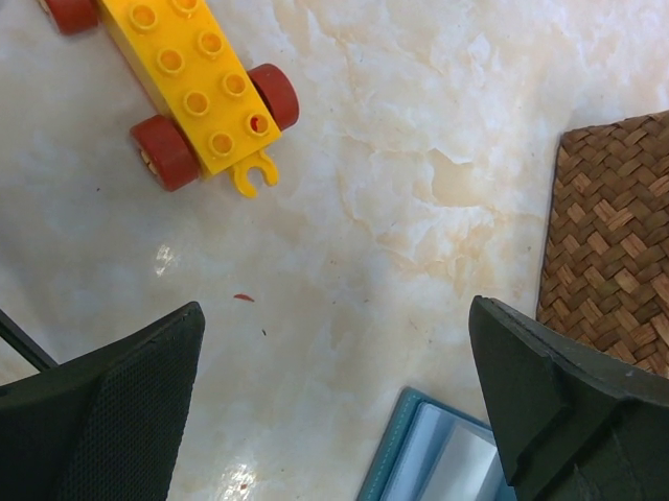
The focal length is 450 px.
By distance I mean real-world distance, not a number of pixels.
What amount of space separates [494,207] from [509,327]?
0.503ft

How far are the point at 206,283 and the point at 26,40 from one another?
109 millimetres

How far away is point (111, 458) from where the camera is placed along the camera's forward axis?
86 mm

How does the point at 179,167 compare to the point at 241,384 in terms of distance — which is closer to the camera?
the point at 179,167

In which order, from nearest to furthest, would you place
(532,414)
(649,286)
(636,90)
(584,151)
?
(532,414) → (649,286) → (584,151) → (636,90)

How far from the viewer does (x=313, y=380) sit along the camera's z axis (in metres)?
0.21

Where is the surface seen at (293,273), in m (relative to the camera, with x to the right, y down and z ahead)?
(-0.019, 0.011, 0.207)

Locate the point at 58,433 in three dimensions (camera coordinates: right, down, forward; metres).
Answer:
(-0.043, 0.028, 0.069)

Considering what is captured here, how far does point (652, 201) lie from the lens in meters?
0.22

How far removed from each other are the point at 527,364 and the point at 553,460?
22 mm

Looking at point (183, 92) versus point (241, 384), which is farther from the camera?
point (241, 384)

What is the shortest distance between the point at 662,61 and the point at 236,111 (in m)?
0.34

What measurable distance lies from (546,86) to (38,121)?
0.886 feet

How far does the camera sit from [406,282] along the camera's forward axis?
232mm

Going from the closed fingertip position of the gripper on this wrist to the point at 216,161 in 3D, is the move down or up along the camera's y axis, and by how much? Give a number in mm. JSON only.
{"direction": "up", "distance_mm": 52}

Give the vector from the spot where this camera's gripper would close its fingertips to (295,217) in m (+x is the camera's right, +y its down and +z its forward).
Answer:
(-0.021, -0.034, 0.058)

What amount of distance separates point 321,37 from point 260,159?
0.08 m

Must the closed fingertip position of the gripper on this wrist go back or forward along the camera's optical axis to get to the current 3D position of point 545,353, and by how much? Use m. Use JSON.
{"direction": "back", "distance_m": 0.051}

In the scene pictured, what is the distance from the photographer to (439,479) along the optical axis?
21.8 centimetres

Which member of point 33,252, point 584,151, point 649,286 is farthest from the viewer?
point 584,151

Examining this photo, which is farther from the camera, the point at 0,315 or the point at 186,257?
the point at 186,257

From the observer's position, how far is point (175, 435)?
118 mm

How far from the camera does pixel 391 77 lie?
22.9 cm

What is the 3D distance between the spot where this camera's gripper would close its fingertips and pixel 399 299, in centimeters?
8.7

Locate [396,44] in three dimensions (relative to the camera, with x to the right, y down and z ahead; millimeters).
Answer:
(32, -106, 231)

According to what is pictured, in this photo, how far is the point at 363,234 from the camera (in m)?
0.22

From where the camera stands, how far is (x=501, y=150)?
0.855 feet
